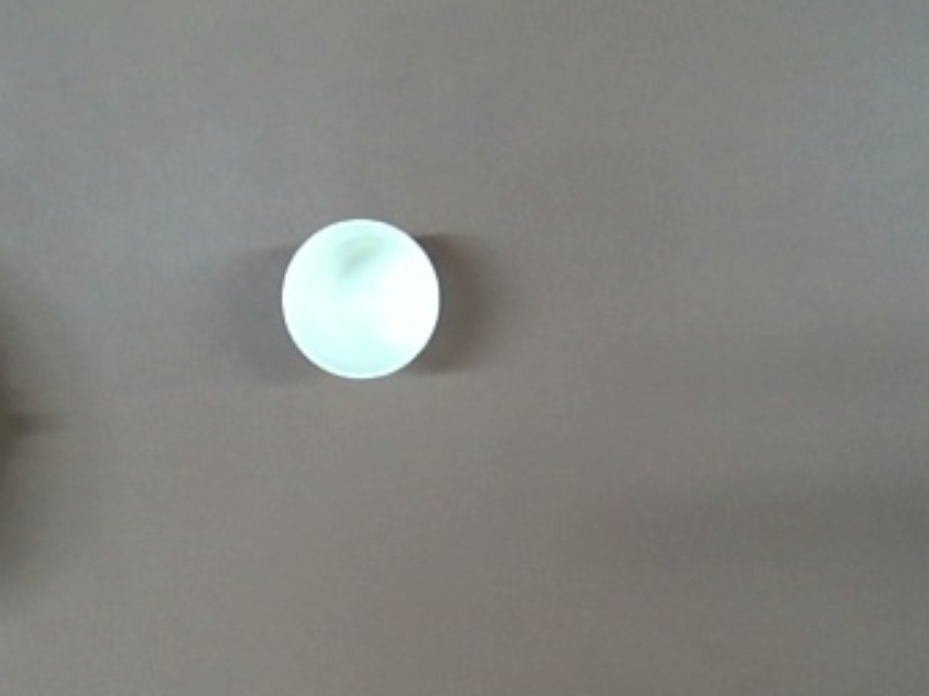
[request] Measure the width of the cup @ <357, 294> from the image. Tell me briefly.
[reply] 78 millimetres
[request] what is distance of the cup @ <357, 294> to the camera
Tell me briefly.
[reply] Looks like 531 millimetres.
